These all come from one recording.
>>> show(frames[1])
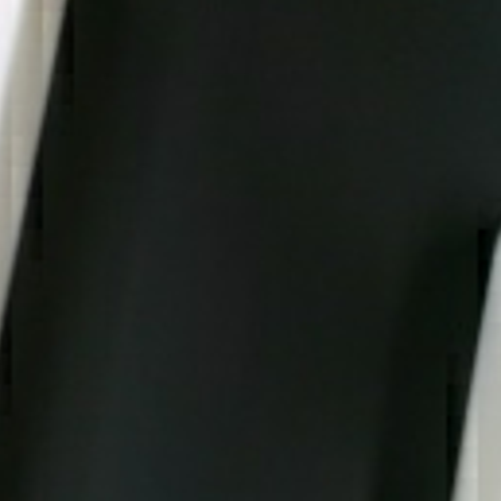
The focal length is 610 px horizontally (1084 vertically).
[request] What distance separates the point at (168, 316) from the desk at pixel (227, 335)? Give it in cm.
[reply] 1.8 centimeters
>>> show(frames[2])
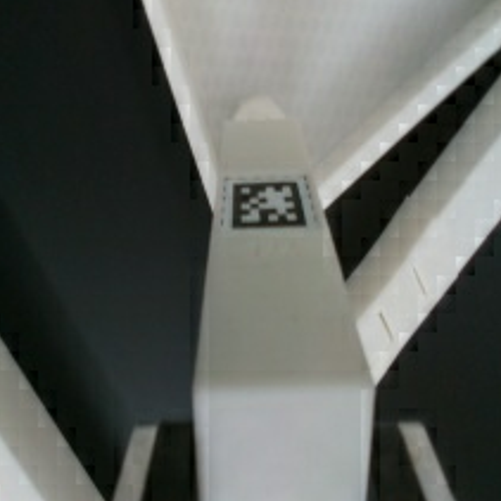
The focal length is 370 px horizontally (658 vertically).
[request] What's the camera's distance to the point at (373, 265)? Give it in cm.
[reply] 20.0 centimeters
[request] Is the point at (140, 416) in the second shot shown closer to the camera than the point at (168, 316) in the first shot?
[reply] no
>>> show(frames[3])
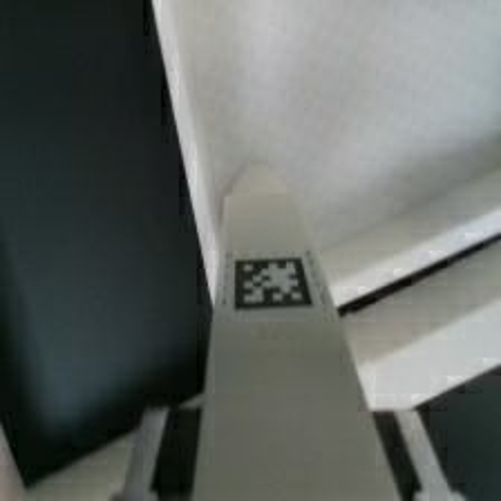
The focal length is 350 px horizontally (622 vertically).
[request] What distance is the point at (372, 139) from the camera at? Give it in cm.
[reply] 17.5 centimeters
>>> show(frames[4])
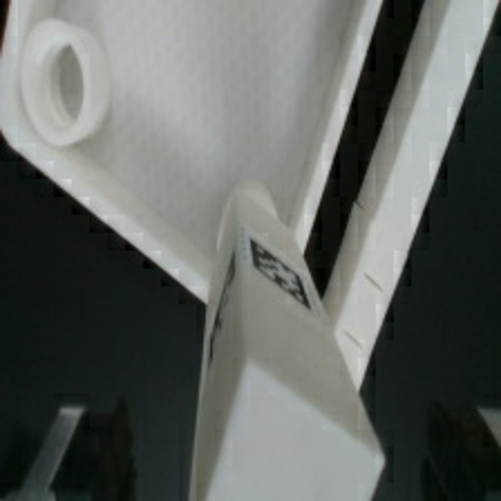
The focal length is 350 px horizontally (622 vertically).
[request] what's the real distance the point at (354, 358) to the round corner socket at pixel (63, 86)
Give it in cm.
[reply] 17.4 centimeters
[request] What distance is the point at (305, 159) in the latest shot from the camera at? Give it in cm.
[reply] 20.0 centimeters
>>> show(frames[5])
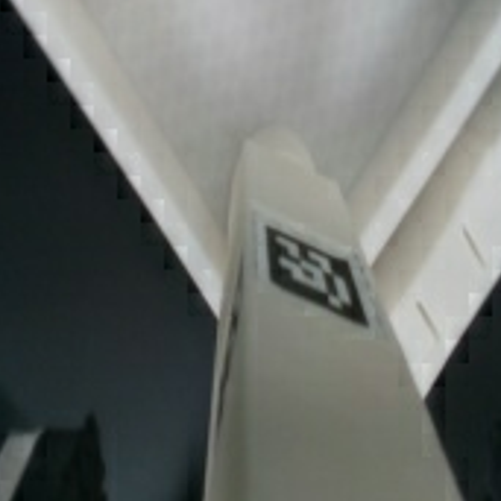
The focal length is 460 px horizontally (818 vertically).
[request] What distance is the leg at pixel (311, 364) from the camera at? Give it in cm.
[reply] 7.7 centimeters
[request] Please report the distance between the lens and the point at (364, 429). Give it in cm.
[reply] 7.0 centimeters
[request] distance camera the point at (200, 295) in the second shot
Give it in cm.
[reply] 21.4 centimeters
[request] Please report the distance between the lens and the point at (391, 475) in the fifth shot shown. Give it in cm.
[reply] 6.5 centimeters
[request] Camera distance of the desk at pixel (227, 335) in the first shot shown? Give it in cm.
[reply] 18.9 centimeters
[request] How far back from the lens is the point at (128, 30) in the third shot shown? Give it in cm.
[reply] 16.4 centimeters
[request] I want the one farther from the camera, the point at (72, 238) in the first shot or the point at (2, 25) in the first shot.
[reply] the point at (72, 238) in the first shot
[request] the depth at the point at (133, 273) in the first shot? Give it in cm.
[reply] 18.8 centimeters
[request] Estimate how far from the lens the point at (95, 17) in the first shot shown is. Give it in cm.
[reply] 19.4 centimeters
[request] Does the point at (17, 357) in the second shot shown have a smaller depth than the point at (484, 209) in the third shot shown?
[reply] no
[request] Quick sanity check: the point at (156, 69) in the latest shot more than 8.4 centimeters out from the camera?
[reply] yes
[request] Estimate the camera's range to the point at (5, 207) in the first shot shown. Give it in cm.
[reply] 16.9 centimeters
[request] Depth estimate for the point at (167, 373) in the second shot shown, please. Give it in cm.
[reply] 22.1 centimeters
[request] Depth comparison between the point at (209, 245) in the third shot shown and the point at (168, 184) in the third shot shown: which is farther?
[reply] the point at (168, 184) in the third shot shown
